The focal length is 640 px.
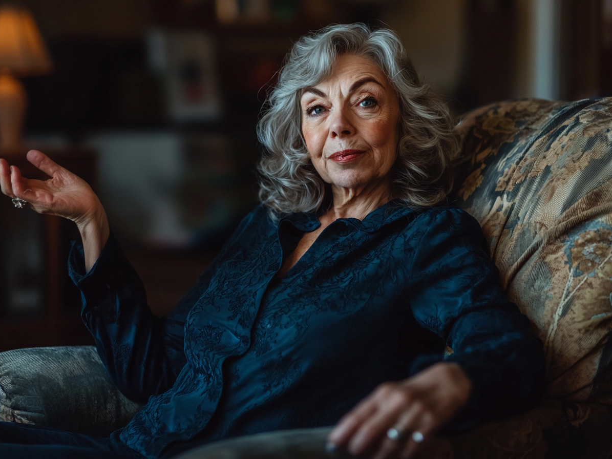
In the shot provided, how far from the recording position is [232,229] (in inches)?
180

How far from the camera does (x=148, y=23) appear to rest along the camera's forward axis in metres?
4.23

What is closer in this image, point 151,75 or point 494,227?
point 494,227

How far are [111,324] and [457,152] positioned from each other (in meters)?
0.78

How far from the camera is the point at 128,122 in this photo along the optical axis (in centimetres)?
424

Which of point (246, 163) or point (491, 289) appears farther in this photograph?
point (246, 163)

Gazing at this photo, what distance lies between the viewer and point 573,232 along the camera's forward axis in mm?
1045

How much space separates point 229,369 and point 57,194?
0.48 meters

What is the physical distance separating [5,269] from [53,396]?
1.55 metres

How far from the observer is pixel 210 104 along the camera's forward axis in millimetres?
4356

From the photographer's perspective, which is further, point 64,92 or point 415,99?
point 64,92

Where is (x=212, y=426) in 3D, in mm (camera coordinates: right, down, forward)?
(-158, 336, 1092)

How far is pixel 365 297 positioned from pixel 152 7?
3.72 m

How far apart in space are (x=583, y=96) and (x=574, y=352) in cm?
349

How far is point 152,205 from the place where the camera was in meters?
4.50

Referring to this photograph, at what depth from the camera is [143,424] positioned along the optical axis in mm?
1172

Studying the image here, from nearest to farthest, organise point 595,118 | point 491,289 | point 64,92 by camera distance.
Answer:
point 491,289 < point 595,118 < point 64,92

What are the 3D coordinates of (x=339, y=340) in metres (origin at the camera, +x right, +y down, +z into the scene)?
(0.05, 0.18, 1.02)

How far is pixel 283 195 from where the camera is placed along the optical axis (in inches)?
55.6

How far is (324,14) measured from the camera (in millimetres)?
4443

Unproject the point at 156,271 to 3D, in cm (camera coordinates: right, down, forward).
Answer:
(-102, 29, 439)

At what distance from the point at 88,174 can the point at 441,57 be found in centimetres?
283

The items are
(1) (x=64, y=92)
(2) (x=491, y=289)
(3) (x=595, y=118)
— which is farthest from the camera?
(1) (x=64, y=92)
